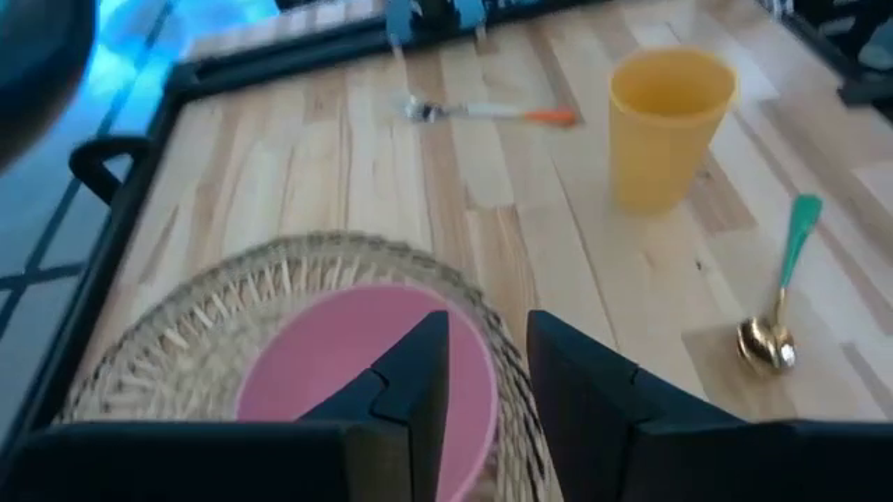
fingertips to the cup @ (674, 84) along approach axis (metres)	0.245
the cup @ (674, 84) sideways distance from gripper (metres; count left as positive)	-0.149
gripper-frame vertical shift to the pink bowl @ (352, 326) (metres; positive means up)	-0.090
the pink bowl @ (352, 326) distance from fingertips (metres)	0.202
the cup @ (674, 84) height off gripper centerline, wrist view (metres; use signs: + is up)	+0.061
